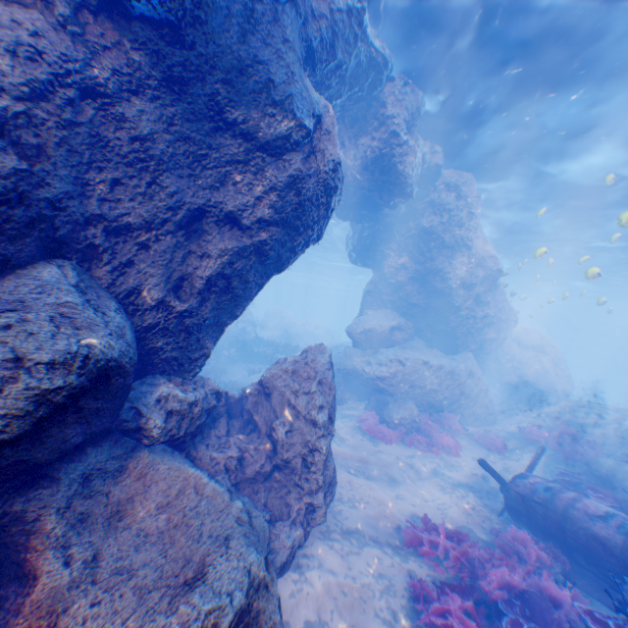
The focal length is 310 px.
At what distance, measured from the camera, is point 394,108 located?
10.2 metres

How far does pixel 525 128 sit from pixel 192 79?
42.5 ft

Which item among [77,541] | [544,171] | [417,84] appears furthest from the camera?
[544,171]

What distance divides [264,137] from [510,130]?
1170cm

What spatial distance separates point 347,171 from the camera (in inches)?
485

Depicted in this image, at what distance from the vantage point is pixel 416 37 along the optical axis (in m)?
9.12

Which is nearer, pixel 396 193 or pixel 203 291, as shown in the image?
pixel 203 291

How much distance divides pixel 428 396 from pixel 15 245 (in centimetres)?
1561

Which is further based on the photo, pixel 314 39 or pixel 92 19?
pixel 314 39

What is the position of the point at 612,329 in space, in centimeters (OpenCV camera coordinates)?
(3892, 198, 4091)

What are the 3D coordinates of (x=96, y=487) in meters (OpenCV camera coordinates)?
(-2.80, 2.23, 4.05)

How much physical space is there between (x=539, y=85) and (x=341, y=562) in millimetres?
14572

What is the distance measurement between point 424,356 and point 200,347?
1207 cm

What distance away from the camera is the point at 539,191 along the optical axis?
54.4ft

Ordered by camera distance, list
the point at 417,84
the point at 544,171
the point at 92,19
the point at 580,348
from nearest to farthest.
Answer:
the point at 92,19 → the point at 417,84 → the point at 544,171 → the point at 580,348

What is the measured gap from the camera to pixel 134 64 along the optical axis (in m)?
4.18

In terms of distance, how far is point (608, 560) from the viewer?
21.3ft

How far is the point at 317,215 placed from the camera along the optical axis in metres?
6.77

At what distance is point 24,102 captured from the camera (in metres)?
3.28

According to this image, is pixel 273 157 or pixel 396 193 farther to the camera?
pixel 396 193

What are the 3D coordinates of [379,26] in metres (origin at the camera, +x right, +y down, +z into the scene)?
(1.86, -8.20, 8.94)

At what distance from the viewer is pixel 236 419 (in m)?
7.95

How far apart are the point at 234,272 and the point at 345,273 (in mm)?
45088
